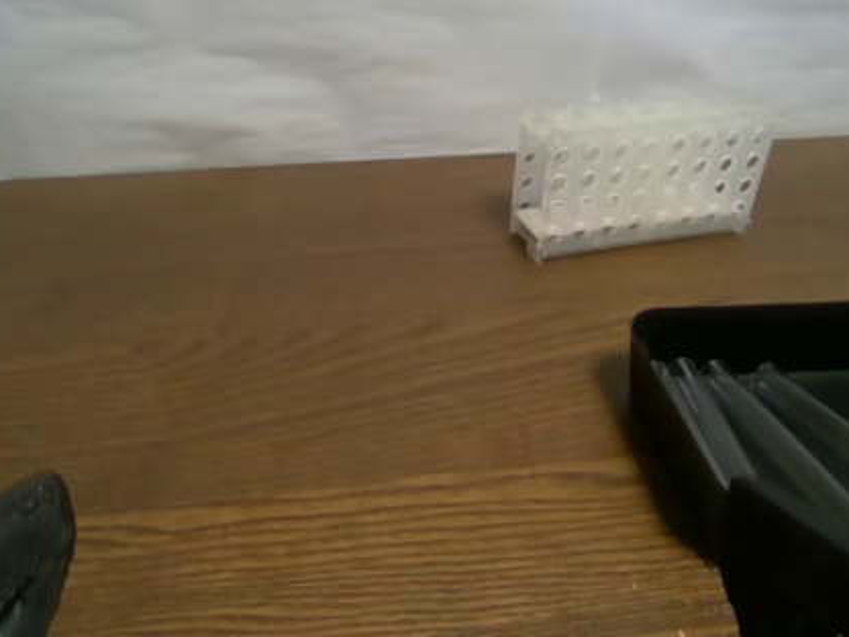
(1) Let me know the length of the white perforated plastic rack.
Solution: 18.1 cm
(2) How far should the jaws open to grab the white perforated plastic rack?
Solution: 10.0 cm
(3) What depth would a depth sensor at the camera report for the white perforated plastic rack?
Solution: 46.3 cm
